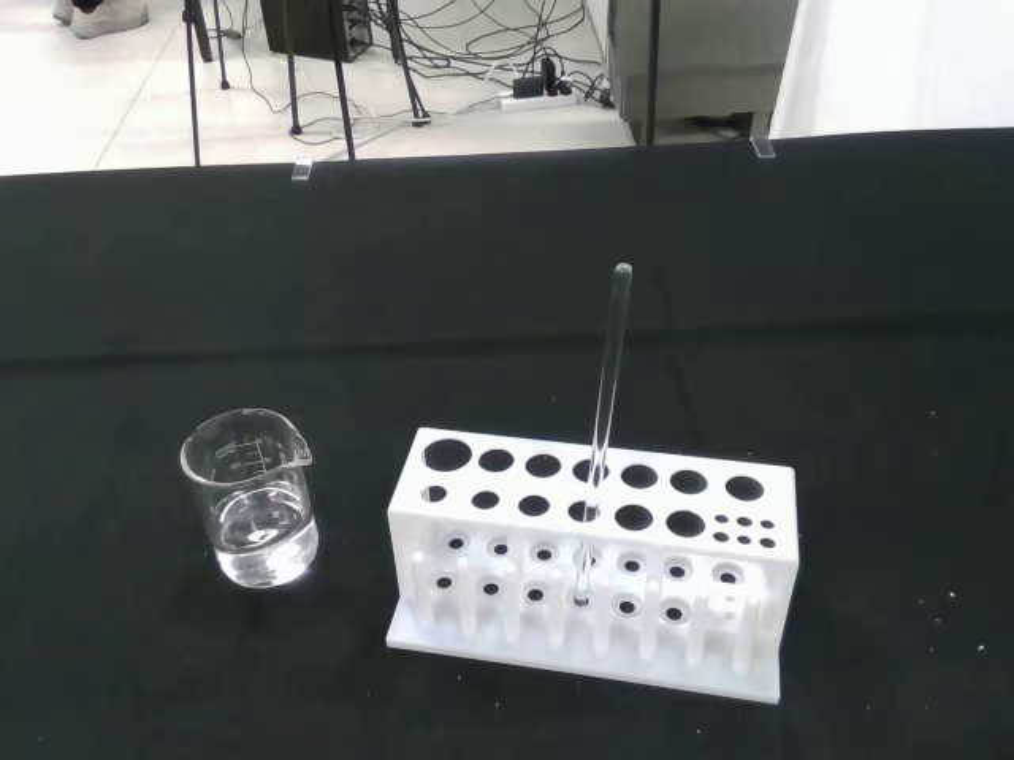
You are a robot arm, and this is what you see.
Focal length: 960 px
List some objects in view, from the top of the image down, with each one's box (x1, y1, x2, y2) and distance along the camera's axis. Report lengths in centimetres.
- gray metal cabinet: [608, 0, 797, 122], 243.9 cm
- white power strip: [501, 92, 578, 112], 292.0 cm
- glass stirring rod: [574, 263, 632, 606], 44.7 cm
- glass beaker: [181, 408, 318, 587], 62.5 cm
- white test tube rack: [387, 429, 799, 703], 53.3 cm

